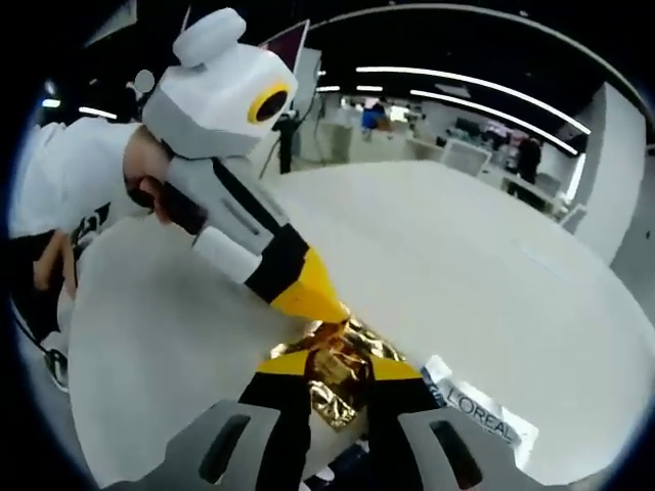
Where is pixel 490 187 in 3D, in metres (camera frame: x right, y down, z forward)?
(0.581, -0.261, 0.665)

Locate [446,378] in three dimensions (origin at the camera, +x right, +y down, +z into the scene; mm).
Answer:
(68, 80, 111)

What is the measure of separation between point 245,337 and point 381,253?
154 millimetres

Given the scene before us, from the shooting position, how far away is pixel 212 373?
0.102 m

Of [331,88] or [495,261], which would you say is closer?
[495,261]

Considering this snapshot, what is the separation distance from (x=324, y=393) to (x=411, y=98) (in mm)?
5123

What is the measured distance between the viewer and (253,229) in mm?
101

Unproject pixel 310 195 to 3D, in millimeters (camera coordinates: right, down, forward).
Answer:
(-48, -94, 333)

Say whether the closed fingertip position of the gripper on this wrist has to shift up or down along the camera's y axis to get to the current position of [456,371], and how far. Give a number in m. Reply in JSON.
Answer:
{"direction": "down", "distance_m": 0.026}

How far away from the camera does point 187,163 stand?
7.7 centimetres

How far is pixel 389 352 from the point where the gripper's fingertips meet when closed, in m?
0.022

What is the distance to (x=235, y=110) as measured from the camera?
0.076m

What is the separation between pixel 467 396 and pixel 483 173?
2183 mm

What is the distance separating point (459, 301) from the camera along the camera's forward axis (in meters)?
0.175

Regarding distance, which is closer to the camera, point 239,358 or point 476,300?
point 239,358

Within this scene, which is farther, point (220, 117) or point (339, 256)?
point (339, 256)

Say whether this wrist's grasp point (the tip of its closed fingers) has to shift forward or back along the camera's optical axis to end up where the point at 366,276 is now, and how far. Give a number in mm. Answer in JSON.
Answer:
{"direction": "forward", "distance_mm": 65}

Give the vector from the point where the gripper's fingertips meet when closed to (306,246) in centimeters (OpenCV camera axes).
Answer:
(-3.3, -6.1, 0.8)

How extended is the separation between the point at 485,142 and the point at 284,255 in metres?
4.712

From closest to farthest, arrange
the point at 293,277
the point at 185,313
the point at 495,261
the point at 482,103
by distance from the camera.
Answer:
the point at 293,277 < the point at 185,313 < the point at 495,261 < the point at 482,103

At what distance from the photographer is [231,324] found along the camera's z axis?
0.135m

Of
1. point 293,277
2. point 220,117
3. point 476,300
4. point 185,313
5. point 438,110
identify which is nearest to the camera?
point 220,117

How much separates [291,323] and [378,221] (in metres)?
0.187

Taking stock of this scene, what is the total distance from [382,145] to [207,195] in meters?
2.563

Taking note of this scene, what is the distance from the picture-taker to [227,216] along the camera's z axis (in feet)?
0.294

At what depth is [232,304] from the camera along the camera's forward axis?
0.489 ft

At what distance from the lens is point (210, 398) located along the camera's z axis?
0.088 metres
